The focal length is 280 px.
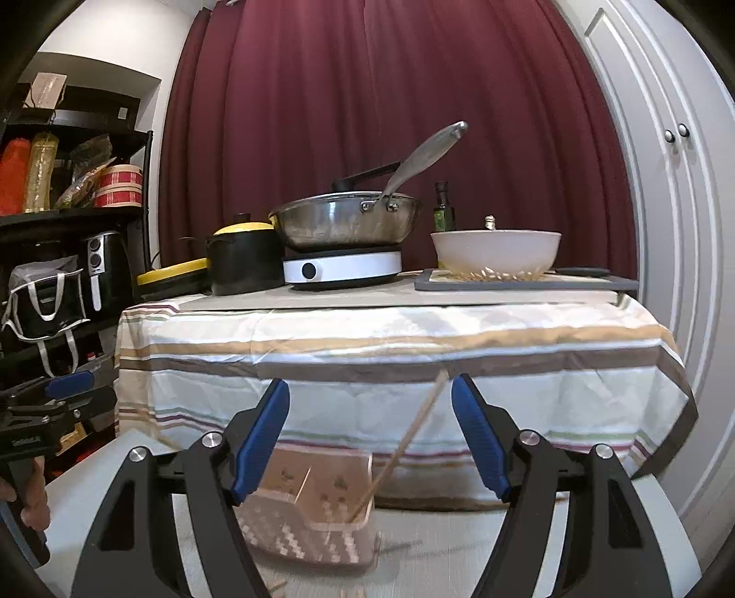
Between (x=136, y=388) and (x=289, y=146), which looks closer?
(x=136, y=388)

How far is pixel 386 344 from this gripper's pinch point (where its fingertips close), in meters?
0.234

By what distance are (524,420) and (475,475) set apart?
4.67 inches

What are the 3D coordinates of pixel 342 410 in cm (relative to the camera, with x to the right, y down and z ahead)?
(-4.0, 14.5, 39.1)

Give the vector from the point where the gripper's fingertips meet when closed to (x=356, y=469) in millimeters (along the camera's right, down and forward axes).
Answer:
(-14, 113, 105)

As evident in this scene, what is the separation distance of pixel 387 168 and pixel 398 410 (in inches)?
18.70

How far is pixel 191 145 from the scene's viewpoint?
881mm

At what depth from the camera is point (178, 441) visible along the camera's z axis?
523 millimetres

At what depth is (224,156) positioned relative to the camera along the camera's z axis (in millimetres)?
905

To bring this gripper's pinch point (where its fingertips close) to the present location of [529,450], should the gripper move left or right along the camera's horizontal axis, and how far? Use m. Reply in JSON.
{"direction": "right", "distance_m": 0.049}

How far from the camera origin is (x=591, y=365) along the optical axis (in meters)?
0.281

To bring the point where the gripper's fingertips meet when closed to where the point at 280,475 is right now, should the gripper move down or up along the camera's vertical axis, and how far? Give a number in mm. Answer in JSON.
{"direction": "down", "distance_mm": 140}

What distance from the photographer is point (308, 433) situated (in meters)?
0.418

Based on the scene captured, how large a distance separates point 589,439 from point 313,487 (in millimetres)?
379

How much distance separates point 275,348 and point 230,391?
0.146m

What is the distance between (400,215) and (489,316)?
0.251 metres

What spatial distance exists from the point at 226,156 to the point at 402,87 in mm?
720

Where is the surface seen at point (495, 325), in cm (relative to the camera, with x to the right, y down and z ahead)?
(15.9, 1.9, 33.2)

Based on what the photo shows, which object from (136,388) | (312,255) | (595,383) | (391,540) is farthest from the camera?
(136,388)

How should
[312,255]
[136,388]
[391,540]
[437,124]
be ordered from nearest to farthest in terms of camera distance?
[391,540] → [312,255] → [136,388] → [437,124]

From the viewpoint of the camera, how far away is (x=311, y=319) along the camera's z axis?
0.435 metres

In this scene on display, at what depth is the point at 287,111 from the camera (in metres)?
0.840

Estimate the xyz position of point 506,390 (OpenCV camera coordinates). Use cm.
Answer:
(17.5, 10.3, 32.3)

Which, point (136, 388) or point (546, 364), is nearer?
point (546, 364)

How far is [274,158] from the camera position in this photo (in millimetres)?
904

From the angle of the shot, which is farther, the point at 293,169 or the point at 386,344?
the point at 293,169

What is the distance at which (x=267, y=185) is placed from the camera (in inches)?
36.92
